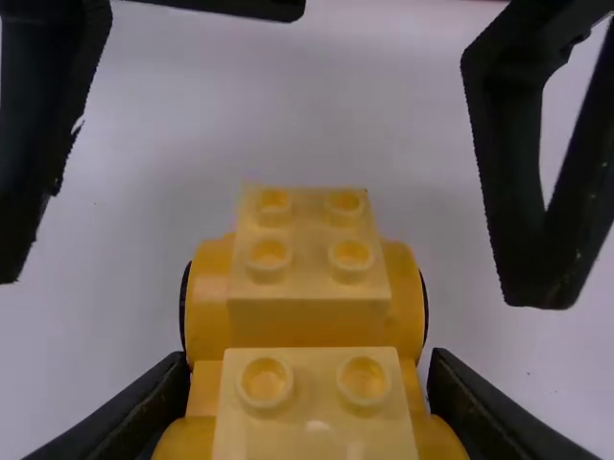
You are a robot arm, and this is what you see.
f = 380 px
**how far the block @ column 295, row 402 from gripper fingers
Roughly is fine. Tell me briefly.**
The gap between the jaw tips and the block @ column 295, row 402 is about 3 centimetres.

